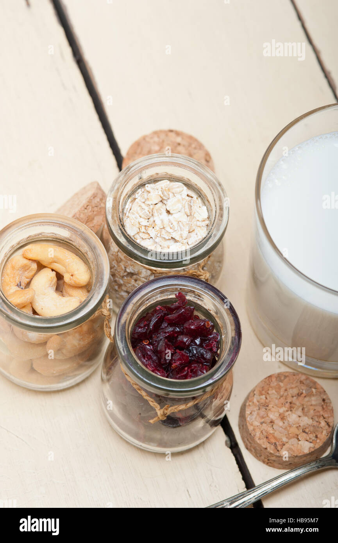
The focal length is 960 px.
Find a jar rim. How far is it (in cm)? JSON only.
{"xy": [163, 381], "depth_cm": 34.7}
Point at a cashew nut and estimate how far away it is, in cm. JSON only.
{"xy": [59, 262], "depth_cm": 38.0}
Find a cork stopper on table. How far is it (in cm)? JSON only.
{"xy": [286, 420], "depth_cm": 39.9}
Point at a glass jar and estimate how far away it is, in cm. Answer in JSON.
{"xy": [162, 388], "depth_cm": 34.7}
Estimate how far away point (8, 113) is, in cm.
44.1
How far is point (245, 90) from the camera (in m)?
0.453
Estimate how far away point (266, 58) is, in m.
0.457
